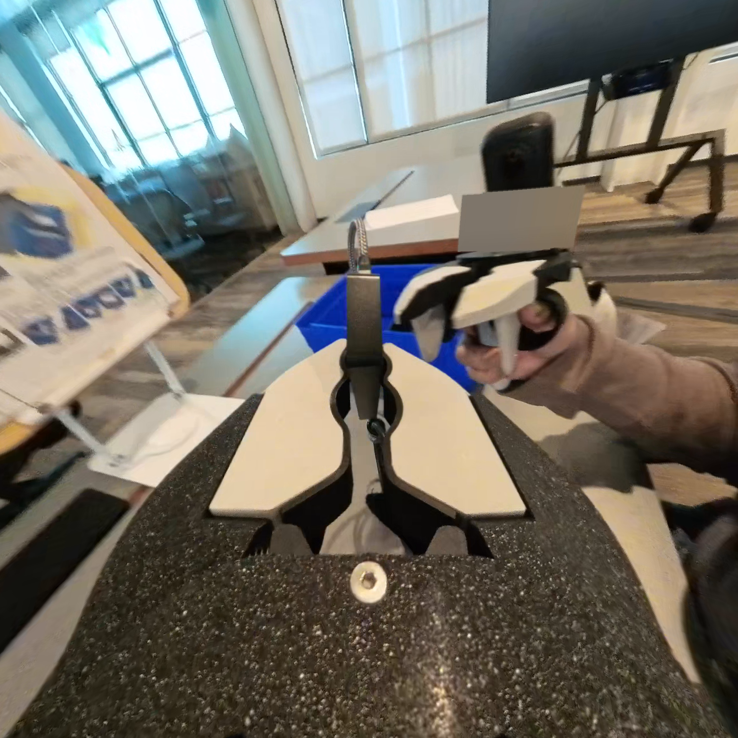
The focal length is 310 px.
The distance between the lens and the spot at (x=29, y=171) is 0.37 m.
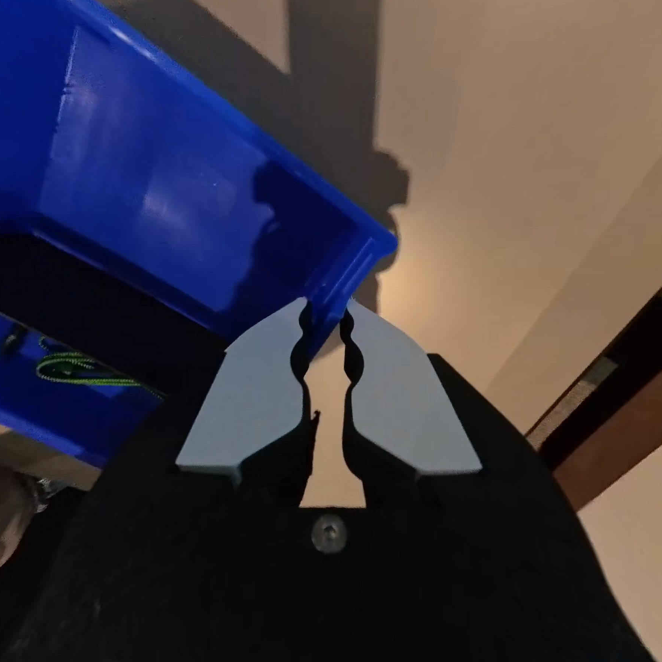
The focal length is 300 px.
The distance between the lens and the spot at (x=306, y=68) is 0.16 m.
